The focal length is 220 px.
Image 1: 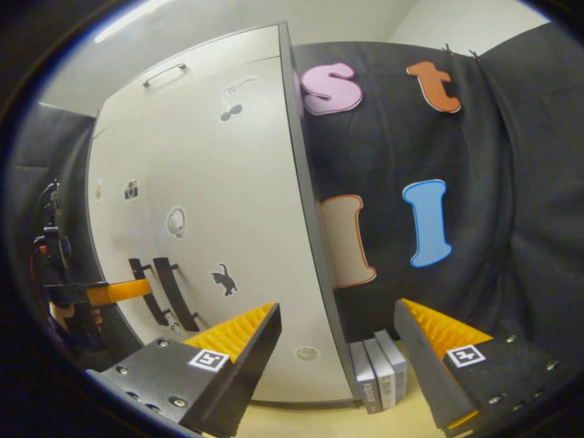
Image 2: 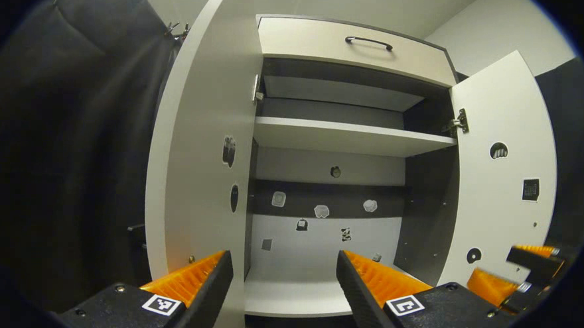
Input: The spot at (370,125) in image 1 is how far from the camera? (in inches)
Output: 21.2 in.
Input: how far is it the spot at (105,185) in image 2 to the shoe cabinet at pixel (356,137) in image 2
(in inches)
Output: 26.3 in.
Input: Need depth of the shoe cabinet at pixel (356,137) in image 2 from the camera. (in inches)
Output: 16.1 in.
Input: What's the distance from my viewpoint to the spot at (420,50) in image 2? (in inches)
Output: 14.6 in.
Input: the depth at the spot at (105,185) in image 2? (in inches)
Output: 16.6 in.
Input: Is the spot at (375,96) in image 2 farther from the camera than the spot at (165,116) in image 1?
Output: Yes.
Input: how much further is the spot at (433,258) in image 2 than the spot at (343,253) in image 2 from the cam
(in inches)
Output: 10.0 in.
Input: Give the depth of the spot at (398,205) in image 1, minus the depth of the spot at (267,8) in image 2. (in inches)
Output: -28.3 in.
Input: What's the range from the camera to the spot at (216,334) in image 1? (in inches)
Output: 4.1 in.
